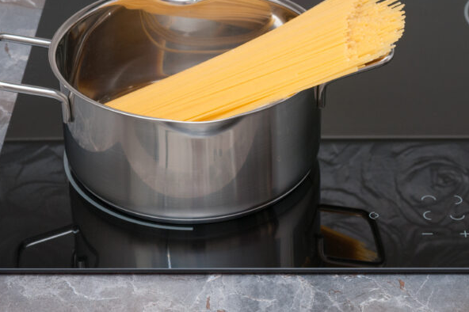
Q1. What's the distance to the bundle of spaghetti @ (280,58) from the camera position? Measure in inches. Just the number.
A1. 32.9

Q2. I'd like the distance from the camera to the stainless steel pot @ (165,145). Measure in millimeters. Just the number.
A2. 802

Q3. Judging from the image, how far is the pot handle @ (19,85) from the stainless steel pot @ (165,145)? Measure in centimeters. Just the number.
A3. 11.9

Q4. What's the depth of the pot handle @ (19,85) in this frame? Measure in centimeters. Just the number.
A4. 83.4

